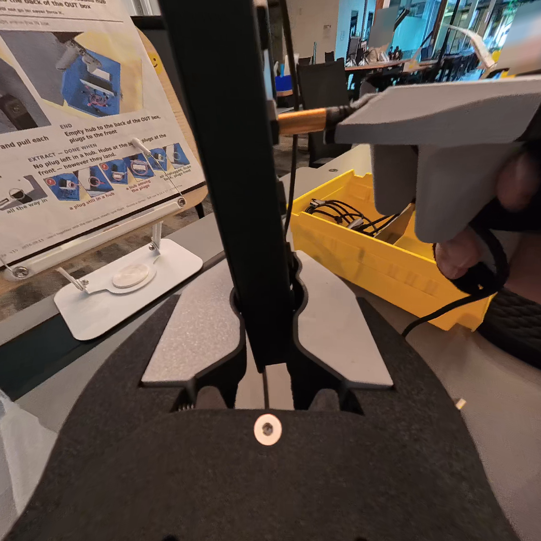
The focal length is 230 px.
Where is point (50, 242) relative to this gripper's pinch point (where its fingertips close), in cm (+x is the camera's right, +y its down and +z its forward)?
(-24.2, -2.2, 10.7)

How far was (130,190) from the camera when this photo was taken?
0.299m

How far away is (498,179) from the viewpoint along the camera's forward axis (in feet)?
0.283

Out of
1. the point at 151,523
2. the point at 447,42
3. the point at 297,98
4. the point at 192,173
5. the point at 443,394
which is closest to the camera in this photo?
the point at 151,523

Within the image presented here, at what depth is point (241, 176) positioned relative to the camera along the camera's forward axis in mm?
66

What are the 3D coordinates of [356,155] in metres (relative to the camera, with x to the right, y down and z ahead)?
(0.362, -0.488, 0.961)

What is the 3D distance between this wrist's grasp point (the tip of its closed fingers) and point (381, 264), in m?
0.224

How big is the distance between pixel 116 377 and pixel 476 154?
0.137m

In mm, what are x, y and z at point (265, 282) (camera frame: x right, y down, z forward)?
(-2, 4, 84)

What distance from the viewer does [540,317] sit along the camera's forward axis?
0.936 ft

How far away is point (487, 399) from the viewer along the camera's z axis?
240mm

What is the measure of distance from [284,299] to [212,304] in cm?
2.8

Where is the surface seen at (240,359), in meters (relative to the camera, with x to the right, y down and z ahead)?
(-0.009, 0.028, 0.071)

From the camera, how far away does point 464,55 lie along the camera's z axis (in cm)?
468.9

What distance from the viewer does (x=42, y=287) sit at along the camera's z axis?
5.046ft

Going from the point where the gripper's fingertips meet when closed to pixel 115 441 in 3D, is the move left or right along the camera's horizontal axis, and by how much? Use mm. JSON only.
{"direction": "left", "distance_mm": 33}

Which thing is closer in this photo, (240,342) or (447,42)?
(240,342)

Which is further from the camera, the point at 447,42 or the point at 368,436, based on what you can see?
the point at 447,42

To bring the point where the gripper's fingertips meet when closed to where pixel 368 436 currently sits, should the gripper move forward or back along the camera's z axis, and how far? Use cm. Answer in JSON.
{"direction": "back", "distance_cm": 9.5}

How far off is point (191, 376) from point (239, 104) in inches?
2.89

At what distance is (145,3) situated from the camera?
3.145m

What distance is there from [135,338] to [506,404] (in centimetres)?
35.1

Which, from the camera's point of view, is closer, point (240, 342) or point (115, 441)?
point (115, 441)

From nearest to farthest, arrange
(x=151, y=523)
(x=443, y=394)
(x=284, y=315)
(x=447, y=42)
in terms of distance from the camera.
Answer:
(x=151, y=523), (x=443, y=394), (x=284, y=315), (x=447, y=42)

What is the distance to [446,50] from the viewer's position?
4839 millimetres

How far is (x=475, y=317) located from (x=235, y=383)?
0.305 m
